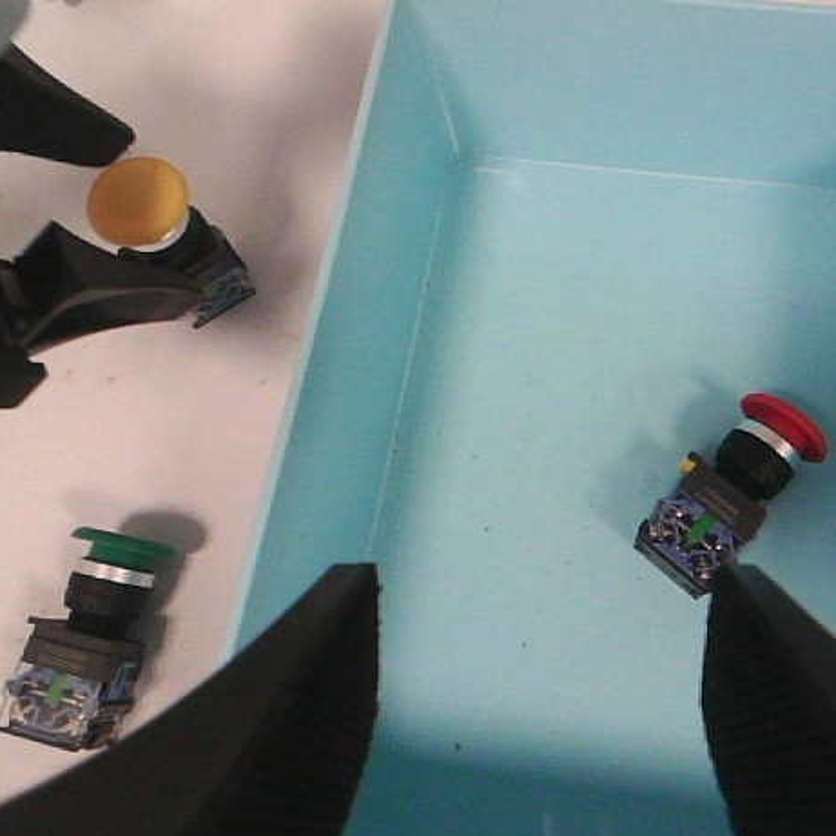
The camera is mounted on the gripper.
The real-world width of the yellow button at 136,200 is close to 4 cm.
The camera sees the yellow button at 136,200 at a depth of 34 cm.
